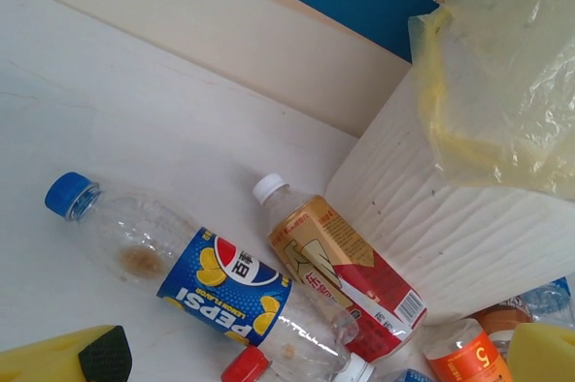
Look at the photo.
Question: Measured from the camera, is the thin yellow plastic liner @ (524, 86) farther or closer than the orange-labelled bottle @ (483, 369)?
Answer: Closer

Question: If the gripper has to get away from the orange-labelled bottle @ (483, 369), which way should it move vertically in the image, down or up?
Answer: Up

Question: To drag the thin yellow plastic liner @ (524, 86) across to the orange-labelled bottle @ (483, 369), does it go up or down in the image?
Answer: Down

